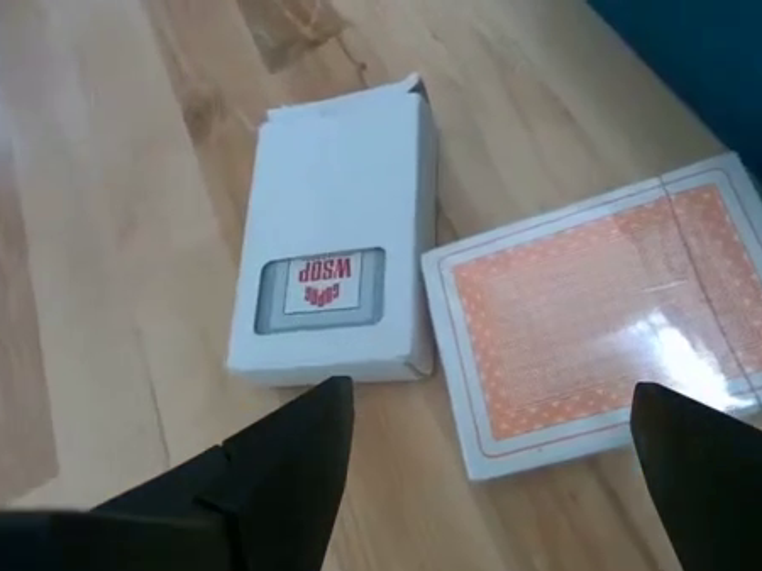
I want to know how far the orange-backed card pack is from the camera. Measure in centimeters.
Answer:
14 cm
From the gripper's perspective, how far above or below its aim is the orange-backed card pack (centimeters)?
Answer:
up 1 cm
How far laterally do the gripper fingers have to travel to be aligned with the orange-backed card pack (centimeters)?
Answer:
right 4 cm
